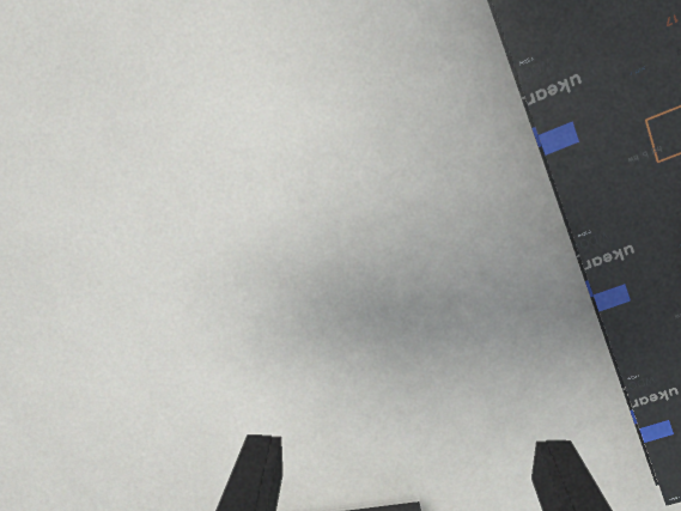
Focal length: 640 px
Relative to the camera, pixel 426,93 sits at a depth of 7.0 inches.
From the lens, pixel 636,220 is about 6.9 inches away.
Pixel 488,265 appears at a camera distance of 7.6 inches.
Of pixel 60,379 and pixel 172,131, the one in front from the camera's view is pixel 172,131.
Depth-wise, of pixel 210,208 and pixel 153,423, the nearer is pixel 210,208.
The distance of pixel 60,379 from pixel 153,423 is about 1.4 inches.
